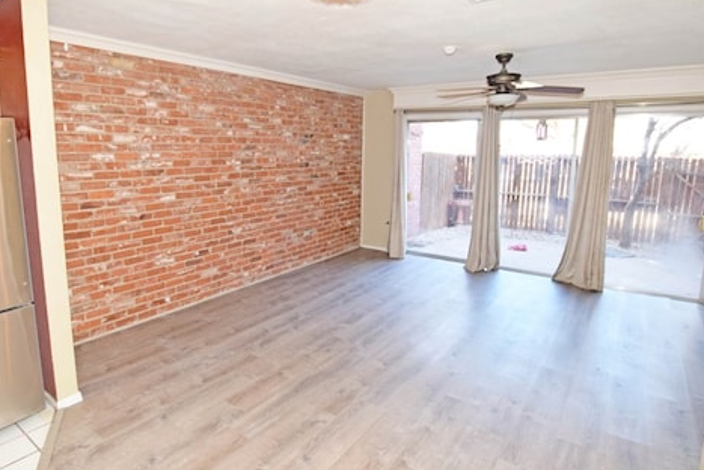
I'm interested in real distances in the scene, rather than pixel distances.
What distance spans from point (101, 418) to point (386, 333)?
2.18 meters

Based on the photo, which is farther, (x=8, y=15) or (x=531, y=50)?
(x=531, y=50)

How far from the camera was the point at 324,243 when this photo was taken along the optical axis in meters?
5.76

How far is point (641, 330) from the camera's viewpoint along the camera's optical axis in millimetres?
3987

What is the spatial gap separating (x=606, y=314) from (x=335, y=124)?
371 cm

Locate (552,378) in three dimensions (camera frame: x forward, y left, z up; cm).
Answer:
(310, -138, -99)

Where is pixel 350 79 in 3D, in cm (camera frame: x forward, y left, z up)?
(488, 3, 187)

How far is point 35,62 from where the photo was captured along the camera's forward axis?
2.03m

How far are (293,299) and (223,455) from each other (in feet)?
7.20

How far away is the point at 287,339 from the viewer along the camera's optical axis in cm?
346

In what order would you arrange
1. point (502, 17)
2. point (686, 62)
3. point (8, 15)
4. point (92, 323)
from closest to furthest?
point (8, 15) → point (502, 17) → point (92, 323) → point (686, 62)

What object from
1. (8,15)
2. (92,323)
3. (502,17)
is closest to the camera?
(8,15)

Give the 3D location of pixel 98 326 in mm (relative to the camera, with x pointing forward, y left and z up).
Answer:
(3288, 2074, -740)

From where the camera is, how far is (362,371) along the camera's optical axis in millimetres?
3069

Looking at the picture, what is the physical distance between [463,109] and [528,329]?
2.91 m

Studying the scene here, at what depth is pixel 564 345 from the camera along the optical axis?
361cm

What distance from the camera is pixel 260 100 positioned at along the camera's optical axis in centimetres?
437

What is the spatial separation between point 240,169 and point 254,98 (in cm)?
78

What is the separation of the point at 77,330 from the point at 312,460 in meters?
2.20

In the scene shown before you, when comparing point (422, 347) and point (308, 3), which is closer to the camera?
point (308, 3)

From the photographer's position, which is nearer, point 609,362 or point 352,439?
point 352,439

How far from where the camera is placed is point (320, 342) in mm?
3444

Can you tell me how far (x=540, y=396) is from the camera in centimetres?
288
